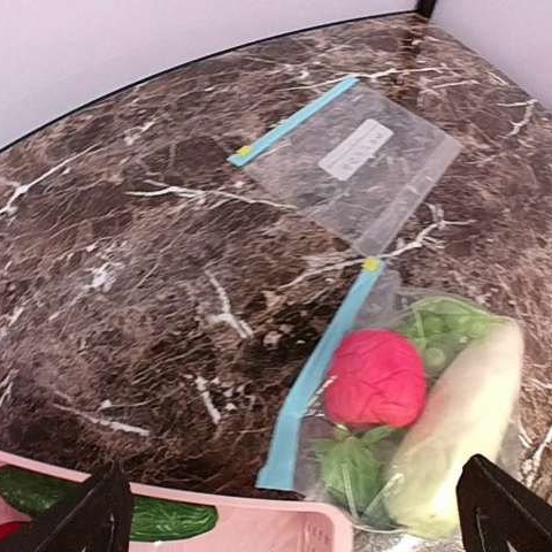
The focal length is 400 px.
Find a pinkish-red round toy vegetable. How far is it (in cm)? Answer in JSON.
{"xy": [377, 388], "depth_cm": 22.2}
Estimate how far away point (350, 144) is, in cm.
42.4
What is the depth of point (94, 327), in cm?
30.4
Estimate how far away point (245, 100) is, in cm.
44.3
